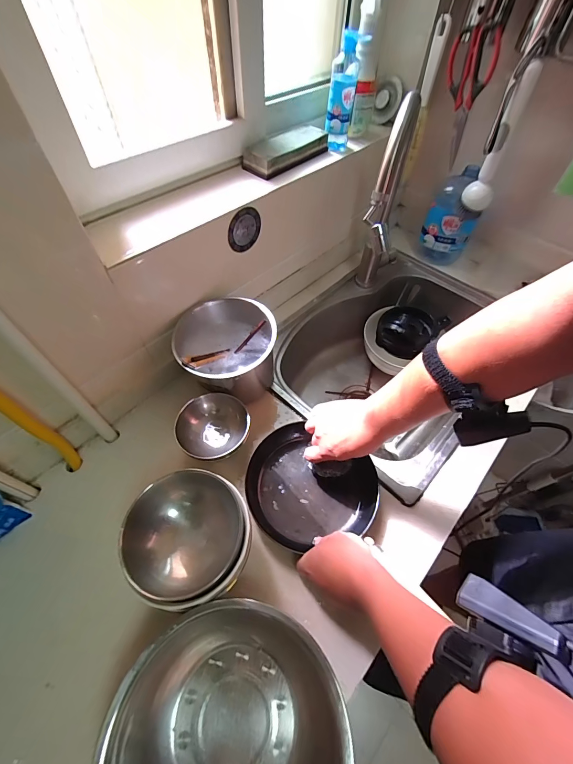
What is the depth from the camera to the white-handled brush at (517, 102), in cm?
62.2
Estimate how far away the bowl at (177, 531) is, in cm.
38.3
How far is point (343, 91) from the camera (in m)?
0.589
